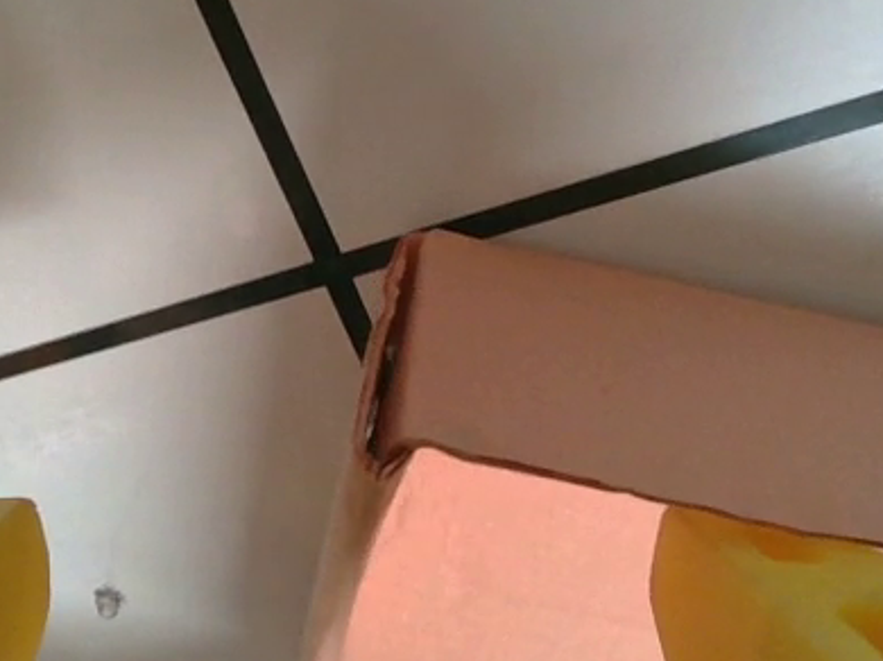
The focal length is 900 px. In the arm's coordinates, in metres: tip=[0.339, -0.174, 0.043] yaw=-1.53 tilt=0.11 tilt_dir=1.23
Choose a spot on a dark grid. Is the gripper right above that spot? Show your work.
Dark grid: pixel (331, 270)
Going straight down, the gripper lands at: (372, 358)
Error right in the picture: about -0.006 m
Error up in the picture: about 0.014 m
Picture right, in the arm's axes = (cos(yaw), sin(yaw)) = (cos(-1.53), sin(-1.53)) = (0.041, -0.999)
Picture up, in the arm's axes = (-sin(yaw), cos(yaw)) = (0.999, 0.041)
Move = error right * picture right + error up * picture up = -0.006 * (0.041, -0.999) + 0.014 * (0.999, 0.041) = (0.014, 0.007) m
Target = tip + move = (0.339, -0.174) + (0.014, 0.007) = (0.353, -0.167) m
Distance to move = sqrt(0.014^2 + 0.007^2) = 0.016 m
Lined up (within 0.02 m)? 0.016 < 0.02, so yes
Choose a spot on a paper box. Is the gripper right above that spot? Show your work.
Paper box: pixel (533, 379)
Going straight down, the gripper lands at: (372, 358)
Error right in the picture: about 0.018 m
Error up in the picture: about 0.018 m (measured in the arm's xy plane; from this camera angle, the point appears below the landing spot)
Picture right, in the arm's axes = (cos(yaw), sin(yaw)) = (cos(-1.53), sin(-1.53)) = (0.041, -0.999)
Picture up, in the arm's axes = (-sin(yaw), cos(yaw)) = (0.999, 0.041)
Move = error right * picture right + error up * picture up = 0.018 * (0.041, -0.999) + 0.018 * (0.999, 0.041) = (0.019, -0.017) m
Target = tip + move = (0.339, -0.174) + (0.019, -0.017) = (0.358, -0.191) m
Distance to move = sqrt(0.019^2 + (-0.017)^2) = 0.025 m
Lined up (within 0.02 m)? 0.025 >= 0.02, so no
